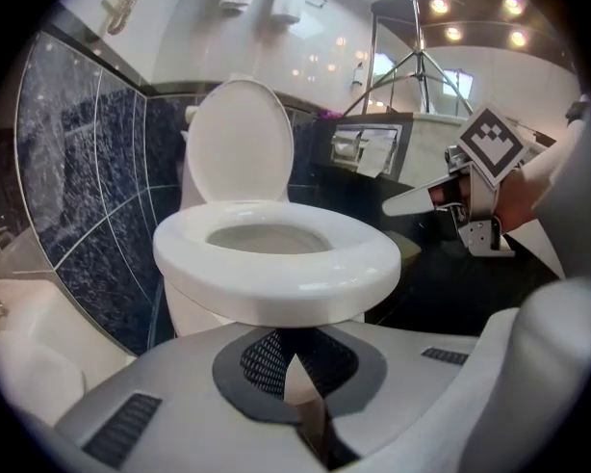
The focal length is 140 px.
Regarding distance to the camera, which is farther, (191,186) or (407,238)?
(407,238)

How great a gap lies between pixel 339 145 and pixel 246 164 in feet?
1.241

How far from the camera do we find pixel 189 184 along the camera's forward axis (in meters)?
0.386

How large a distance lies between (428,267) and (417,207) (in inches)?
28.09

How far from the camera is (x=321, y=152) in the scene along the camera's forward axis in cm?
67.4

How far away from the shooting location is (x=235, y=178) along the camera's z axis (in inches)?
17.05

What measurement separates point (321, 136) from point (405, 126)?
1.423 ft

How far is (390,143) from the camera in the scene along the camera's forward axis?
1.229 ft

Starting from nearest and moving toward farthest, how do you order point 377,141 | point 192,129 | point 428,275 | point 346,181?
1. point 192,129
2. point 377,141
3. point 428,275
4. point 346,181

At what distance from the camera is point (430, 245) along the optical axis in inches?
22.27

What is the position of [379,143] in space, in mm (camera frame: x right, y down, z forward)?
(286, -317, 405)

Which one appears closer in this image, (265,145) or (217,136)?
(217,136)

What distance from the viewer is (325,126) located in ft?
2.004

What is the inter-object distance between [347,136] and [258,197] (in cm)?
44.3

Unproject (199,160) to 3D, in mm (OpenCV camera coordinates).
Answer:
(-288, -230, 364)

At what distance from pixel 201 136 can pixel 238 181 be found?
0.185 meters

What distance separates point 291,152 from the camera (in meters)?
0.488

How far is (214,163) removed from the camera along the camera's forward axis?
389 mm

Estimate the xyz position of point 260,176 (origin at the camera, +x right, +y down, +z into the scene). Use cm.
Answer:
(-11.9, -20.3, 46.8)

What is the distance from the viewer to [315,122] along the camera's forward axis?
0.670 meters

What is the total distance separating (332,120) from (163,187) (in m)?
0.846

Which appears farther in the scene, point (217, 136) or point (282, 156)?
point (282, 156)

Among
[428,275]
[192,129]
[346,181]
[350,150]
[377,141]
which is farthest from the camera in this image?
[346,181]
